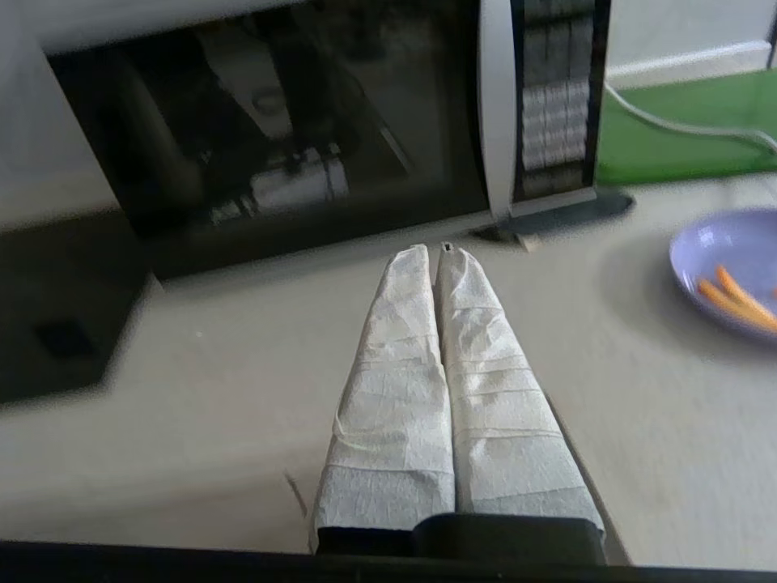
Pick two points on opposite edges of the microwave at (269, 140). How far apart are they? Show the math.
Real size ≈ 48.5 cm
Endpoints: (87, 140), (596, 140)
Size in pixels = 596 − 87 = 509 px
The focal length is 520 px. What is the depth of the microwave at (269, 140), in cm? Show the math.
Depth = focal length × real size ÷ size in pixels = 520 × 48.5 ÷ 509 = 49.5 cm
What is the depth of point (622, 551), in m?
0.309
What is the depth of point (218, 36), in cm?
42.5
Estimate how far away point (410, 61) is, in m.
0.455
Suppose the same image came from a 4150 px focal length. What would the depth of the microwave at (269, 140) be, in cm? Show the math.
Depth = focal length × real size ÷ size in pixels = 4150 × 48.5 ÷ 509 = 395.4 cm
